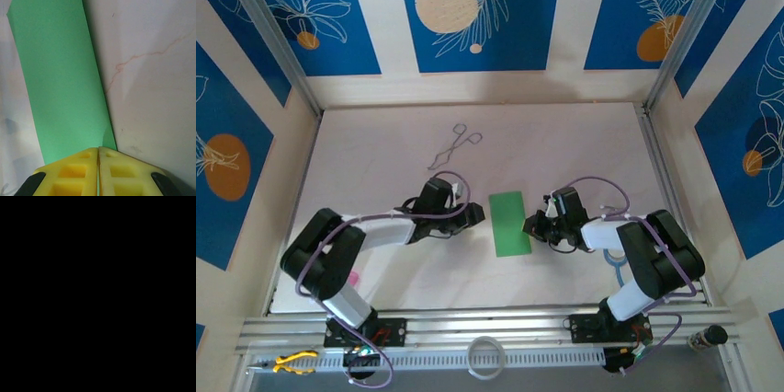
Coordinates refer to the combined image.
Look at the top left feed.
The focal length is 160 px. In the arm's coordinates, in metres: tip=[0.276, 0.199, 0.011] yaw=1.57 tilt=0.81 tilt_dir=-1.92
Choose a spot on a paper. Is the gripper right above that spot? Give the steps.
Paper: pixel (61, 81)
Where the gripper would land: (101, 154)
Gap right in the image ≈ -0.037 m
Gap up in the image ≈ 0.040 m
Image right, in the arm's axes = (cos(yaw), sin(yaw)) = (cos(1.57), sin(1.57)) = (0.001, 1.000)
Image up, in the arm's axes = (-sin(yaw), cos(yaw)) = (-1.000, 0.001)
Move = gap right × image right + gap up × image up = -0.037 × (0.001, 1.000) + 0.040 × (-1.000, 0.001) = (-0.040, -0.037) m
Goal = tip + move = (0.276, 0.199) + (-0.040, -0.037) = (0.236, 0.162) m
Length of the move = √((-0.040)² + (-0.037)²) = 0.054 m
Lined up (within 0.02 m)? 0.054 ≥ 0.02, so no
